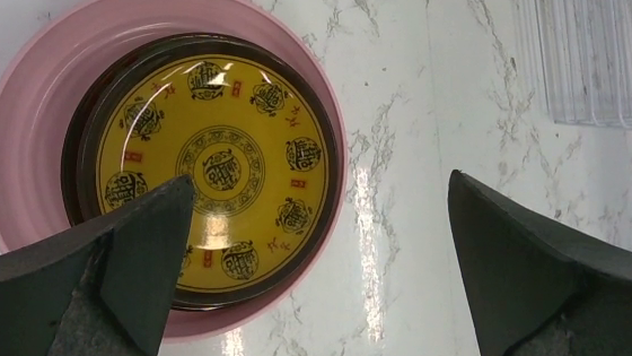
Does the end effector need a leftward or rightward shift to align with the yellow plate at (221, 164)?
Left, I think.
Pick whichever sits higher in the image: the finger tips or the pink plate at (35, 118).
The pink plate at (35, 118) is higher in the image.
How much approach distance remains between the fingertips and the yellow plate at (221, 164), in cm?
Around 7.3 centimeters forward.
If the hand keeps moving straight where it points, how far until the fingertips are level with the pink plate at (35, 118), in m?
0.063 meters ahead.
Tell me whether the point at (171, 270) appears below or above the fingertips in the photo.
The point at (171, 270) appears below the fingertips in the photo.
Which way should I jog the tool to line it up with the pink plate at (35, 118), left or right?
I'm going with left.
